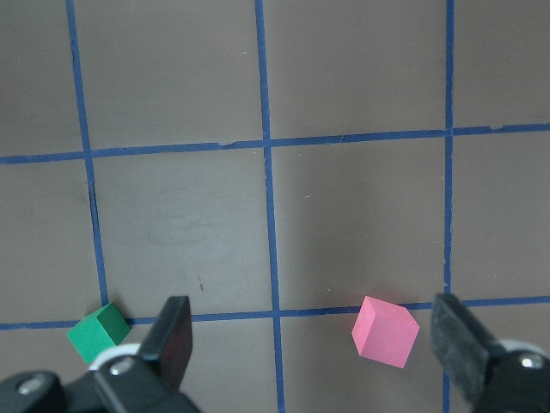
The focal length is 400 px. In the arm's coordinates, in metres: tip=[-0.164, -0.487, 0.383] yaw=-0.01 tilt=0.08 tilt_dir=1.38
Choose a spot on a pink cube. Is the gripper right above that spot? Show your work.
Pink cube: pixel (384, 331)
Going straight down, the gripper lands at: (293, 197)
Offset right in the picture ~ 0.109 m
Offset up in the picture ~ -0.162 m
Picture right, in the arm's axes = (cos(yaw), sin(yaw)) = (cos(-0.01), sin(-0.01)) = (1.000, -0.010)
Picture up, in the arm's axes = (-sin(yaw), cos(yaw)) = (0.010, 1.000)
Move = offset right * picture right + offset up * picture up = 0.109 * (1.000, -0.010) + (-0.162) * (0.010, 1.000) = (0.107, -0.163) m
Target = tip + move = (-0.164, -0.487) + (0.107, -0.163) = (-0.057, -0.650) m
Distance to move = sqrt(0.107**2 + (-0.163)**2) = 0.195 m
Lined up (within 0.02 m)? 0.195 >= 0.02, so no
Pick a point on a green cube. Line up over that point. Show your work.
Green cube: pixel (101, 330)
Going straight down, the gripper lands at: (293, 197)
Offset right in the picture ~ -0.249 m
Offset up in the picture ~ -0.163 m
Picture right, in the arm's axes = (cos(yaw), sin(yaw)) = (cos(-0.01), sin(-0.01)) = (1.000, -0.010)
Picture up, in the arm's axes = (-sin(yaw), cos(yaw)) = (0.010, 1.000)
Move = offset right * picture right + offset up * picture up = -0.249 * (1.000, -0.010) + (-0.163) * (0.010, 1.000) = (-0.251, -0.161) m
Target = tip + move = (-0.164, -0.487) + (-0.251, -0.161) = (-0.415, -0.648) m
Distance to move = sqrt((-0.251)**2 + (-0.161)**2) = 0.298 m
Already lined up (within 0.02 m)? 0.298 >= 0.02, so no
